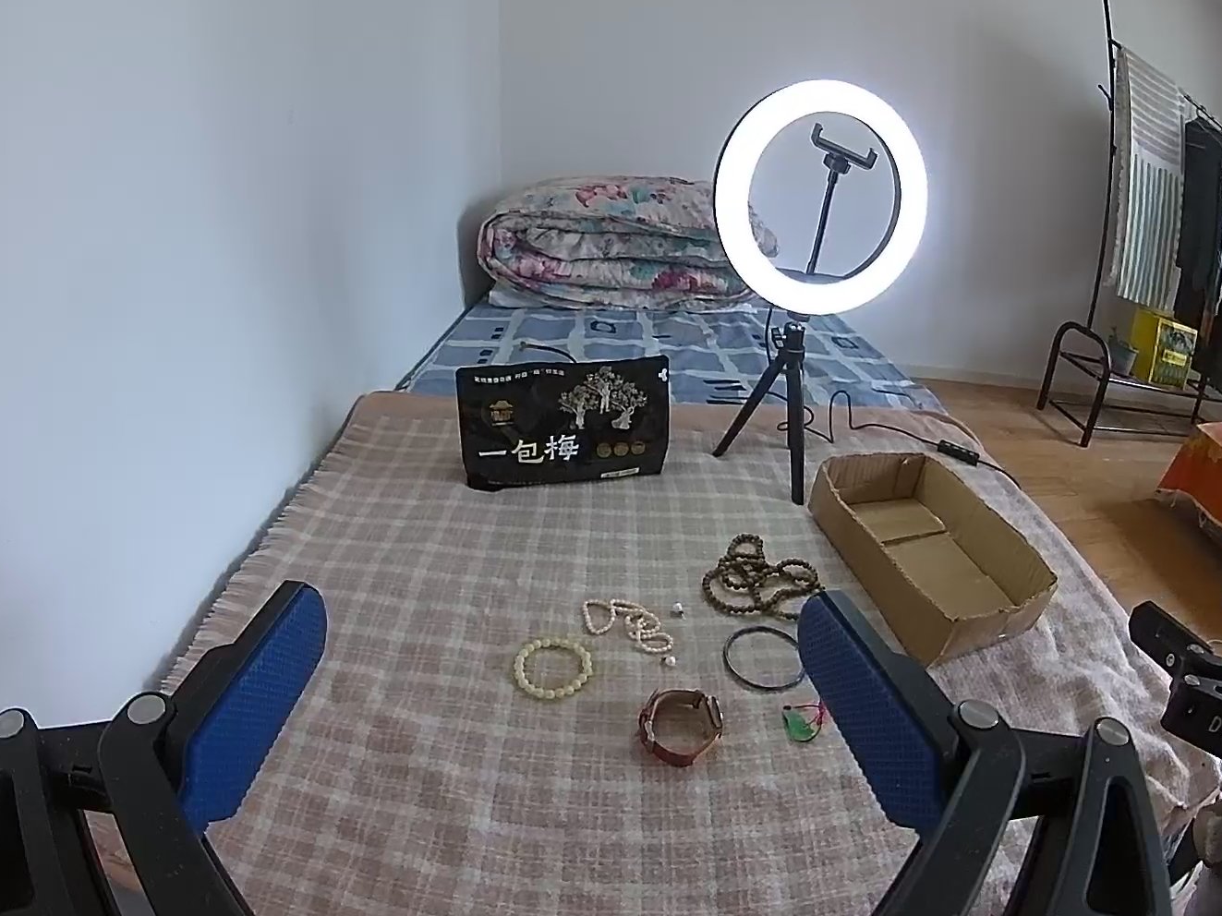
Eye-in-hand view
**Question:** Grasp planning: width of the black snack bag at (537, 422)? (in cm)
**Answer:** 14 cm.

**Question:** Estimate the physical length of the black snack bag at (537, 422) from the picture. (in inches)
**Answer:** 9 in.

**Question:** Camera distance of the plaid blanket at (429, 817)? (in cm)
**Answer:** 29 cm.

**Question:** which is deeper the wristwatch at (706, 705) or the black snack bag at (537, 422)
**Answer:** The black snack bag.

